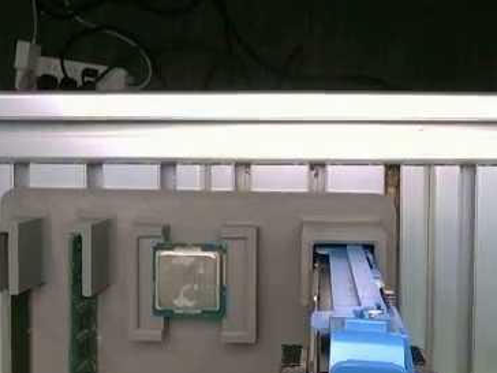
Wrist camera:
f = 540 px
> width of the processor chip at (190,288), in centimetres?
Roughly 3.4 cm.
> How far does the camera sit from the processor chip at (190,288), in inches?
Roughly 10.6 in.
